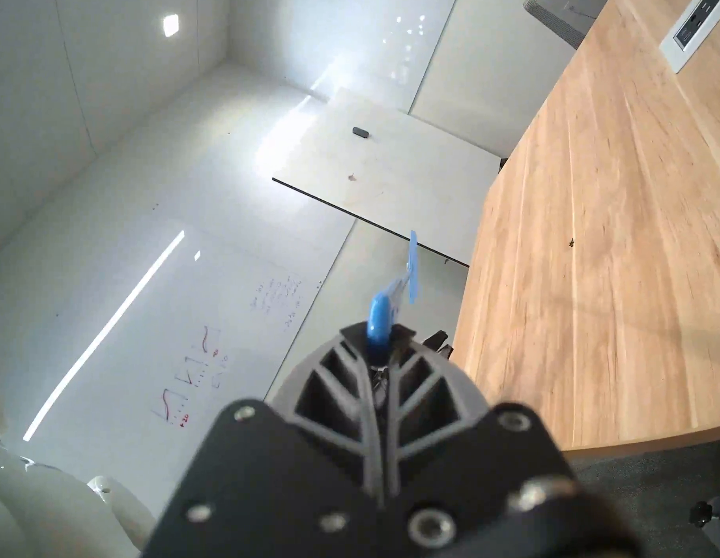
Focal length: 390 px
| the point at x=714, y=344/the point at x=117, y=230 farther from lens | point at x=117, y=230 |
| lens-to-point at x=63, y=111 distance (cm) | 201 |
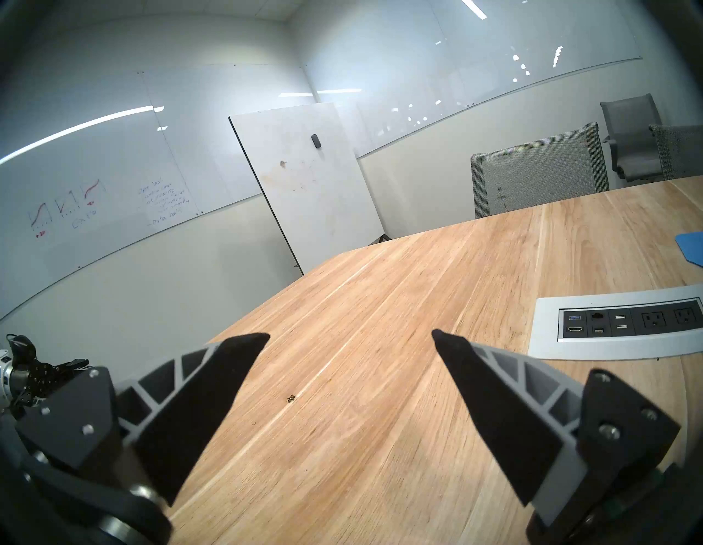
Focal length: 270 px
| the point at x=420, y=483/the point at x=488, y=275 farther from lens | point at x=488, y=275 |
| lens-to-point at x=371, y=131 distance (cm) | 268 |
